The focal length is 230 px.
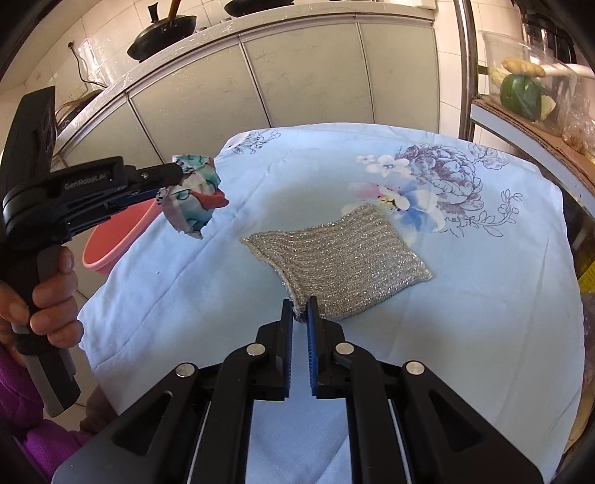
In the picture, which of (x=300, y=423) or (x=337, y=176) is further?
(x=337, y=176)

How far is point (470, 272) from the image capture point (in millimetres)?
140

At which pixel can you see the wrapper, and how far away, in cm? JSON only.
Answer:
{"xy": [195, 197], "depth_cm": 16.1}

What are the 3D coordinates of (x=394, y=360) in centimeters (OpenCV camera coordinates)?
(6.0, 7.1, 12.0)

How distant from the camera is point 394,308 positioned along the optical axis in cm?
14.3

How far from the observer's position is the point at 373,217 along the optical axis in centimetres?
19.3

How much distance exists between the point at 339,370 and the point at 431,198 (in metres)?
0.19

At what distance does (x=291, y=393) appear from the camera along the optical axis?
122 millimetres

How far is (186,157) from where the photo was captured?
0.18 m

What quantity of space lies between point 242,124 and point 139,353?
2.343ft

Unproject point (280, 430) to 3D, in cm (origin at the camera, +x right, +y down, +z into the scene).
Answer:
(-1.1, 11.3, 10.6)

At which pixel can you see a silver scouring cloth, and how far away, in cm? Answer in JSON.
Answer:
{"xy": [342, 261], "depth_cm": 17.1}

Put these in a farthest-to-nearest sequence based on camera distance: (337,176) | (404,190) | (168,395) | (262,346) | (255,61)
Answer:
(255,61)
(337,176)
(404,190)
(262,346)
(168,395)

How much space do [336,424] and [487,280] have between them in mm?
149

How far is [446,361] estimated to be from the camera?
108 mm

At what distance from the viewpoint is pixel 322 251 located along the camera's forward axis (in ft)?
0.58

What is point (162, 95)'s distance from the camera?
19.87 inches

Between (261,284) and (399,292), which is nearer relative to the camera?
(399,292)

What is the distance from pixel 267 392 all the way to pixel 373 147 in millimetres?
287
